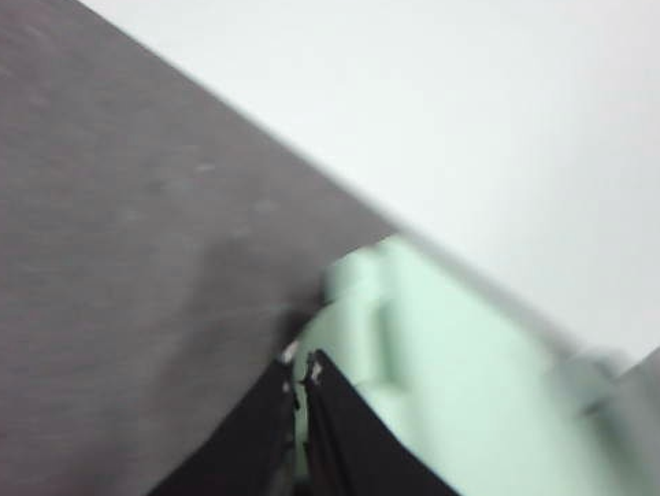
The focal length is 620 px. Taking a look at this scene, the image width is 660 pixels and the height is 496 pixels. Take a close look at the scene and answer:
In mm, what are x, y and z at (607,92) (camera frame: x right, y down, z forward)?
(316, -178, 723)

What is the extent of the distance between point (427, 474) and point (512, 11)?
68.5cm

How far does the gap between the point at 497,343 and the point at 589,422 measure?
6.8 centimetres

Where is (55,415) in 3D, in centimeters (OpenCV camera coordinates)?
(-11.5, 7.1, 26.1)

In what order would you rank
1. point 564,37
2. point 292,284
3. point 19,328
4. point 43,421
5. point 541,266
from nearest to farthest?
point 43,421
point 19,328
point 292,284
point 564,37
point 541,266

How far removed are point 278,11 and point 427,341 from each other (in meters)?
0.454

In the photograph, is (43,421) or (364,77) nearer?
(43,421)

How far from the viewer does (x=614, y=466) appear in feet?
1.151

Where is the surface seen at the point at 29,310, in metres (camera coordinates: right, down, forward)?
(-0.142, 0.030, 0.292)

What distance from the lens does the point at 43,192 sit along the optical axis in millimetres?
363

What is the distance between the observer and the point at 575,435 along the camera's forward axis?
14.58 inches

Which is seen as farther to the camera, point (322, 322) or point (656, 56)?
point (656, 56)

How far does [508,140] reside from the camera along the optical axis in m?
0.745

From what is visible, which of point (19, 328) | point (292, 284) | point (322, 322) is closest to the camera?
point (19, 328)

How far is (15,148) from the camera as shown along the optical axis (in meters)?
0.378

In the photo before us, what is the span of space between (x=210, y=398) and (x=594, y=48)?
1.950ft

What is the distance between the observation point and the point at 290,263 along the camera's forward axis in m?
0.508

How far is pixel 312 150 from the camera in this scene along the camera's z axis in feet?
2.424

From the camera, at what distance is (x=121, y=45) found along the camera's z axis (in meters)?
0.624

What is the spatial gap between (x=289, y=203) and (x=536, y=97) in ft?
1.075

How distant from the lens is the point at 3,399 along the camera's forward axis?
250 mm

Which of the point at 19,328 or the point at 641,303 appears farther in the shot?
the point at 641,303

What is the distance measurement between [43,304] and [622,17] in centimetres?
65.8
